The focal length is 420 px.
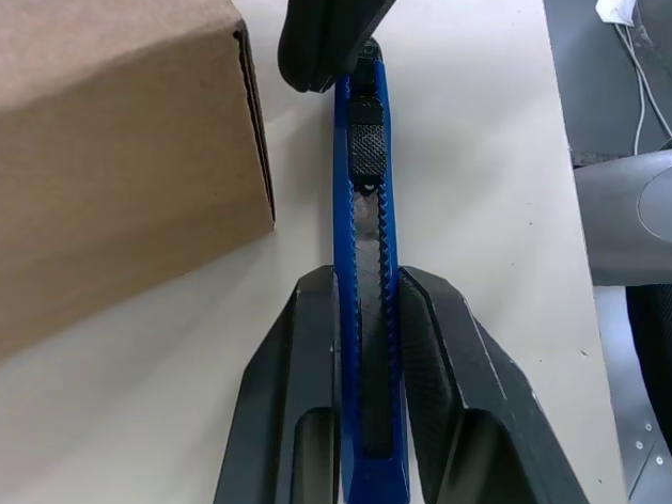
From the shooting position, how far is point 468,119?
14.9cm

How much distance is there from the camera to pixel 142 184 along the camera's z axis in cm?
7.0

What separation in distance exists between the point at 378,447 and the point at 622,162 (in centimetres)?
32.5

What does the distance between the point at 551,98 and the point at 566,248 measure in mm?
63

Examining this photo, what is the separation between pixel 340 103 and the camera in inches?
4.74

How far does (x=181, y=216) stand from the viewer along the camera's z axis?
0.282ft

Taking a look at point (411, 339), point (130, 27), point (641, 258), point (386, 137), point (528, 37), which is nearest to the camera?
point (130, 27)

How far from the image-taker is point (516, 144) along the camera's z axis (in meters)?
0.15

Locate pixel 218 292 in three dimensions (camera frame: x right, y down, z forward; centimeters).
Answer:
(-3.3, 1.1, 11.7)

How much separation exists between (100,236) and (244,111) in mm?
37

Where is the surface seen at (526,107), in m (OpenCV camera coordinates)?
(0.070, -0.053, 0.153)

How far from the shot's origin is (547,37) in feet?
0.56

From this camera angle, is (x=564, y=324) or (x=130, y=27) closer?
(x=130, y=27)

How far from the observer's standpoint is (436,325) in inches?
2.76

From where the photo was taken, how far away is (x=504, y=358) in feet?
0.22

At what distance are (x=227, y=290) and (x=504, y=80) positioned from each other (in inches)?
5.02

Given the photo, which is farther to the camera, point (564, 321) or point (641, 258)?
point (641, 258)

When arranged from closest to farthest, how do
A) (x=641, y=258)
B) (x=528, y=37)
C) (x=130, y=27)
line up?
(x=130, y=27), (x=528, y=37), (x=641, y=258)

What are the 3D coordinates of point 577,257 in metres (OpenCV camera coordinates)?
(0.074, 0.002, 0.128)

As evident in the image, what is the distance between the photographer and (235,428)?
60 millimetres

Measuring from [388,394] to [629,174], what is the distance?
298 mm

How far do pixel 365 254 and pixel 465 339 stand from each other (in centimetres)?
3.8

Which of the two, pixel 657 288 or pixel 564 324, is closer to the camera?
pixel 564 324
